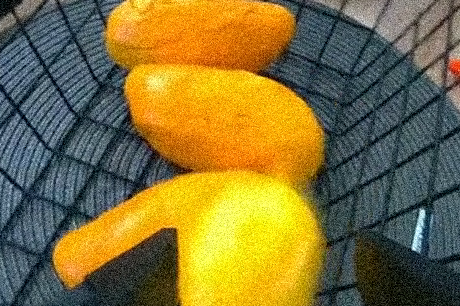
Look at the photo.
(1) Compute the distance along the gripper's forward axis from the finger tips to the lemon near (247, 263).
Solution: 0.016 metres.
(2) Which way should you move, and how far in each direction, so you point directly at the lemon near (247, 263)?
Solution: Left: 0.007 metres / down: 0.014 metres.
